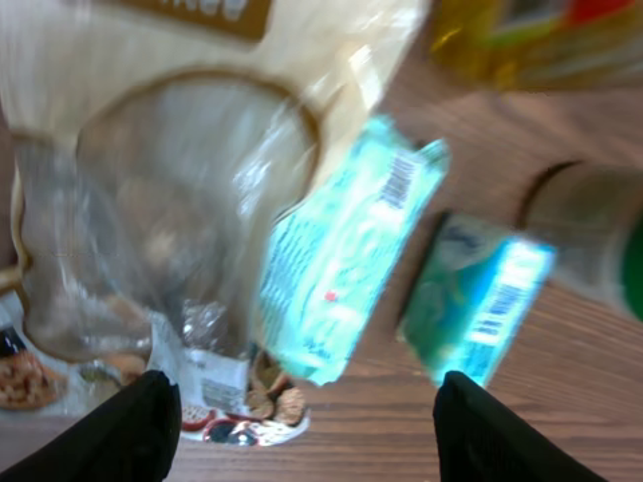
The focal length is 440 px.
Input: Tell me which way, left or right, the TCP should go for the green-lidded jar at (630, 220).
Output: right
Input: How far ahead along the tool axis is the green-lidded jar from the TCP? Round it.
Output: 9 cm
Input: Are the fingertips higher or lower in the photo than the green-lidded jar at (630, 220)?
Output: lower
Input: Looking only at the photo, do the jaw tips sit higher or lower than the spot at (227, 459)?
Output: higher
